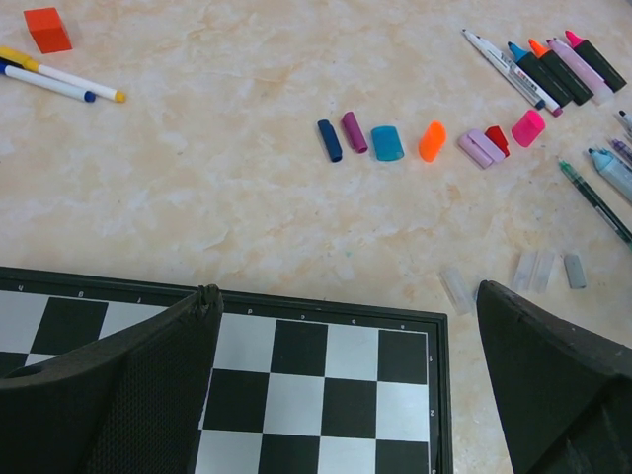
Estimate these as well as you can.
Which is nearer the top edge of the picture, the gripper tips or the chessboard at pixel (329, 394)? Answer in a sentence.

The gripper tips are closer to the top edge than the chessboard at pixel (329, 394).

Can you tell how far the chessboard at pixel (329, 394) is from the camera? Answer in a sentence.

I'd say 27.5 cm.

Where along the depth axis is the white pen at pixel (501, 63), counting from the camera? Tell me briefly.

Estimated at 48.2 cm.

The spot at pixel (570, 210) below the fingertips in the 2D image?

No.

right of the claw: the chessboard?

no

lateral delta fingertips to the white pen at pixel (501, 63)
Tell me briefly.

Probably 16.8 cm right.

